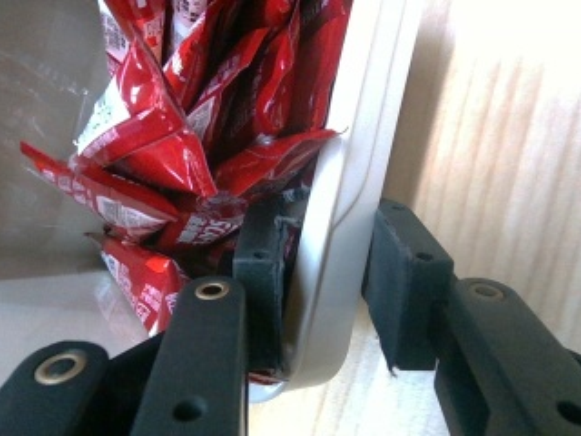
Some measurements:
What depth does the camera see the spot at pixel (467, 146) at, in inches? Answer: 5.0 in
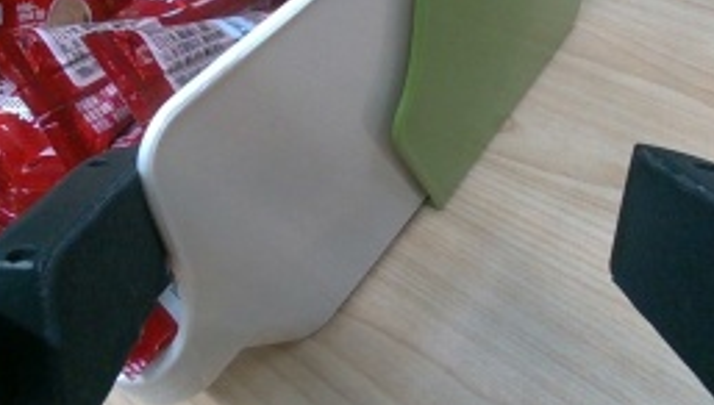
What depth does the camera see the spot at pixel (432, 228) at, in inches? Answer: 8.1 in
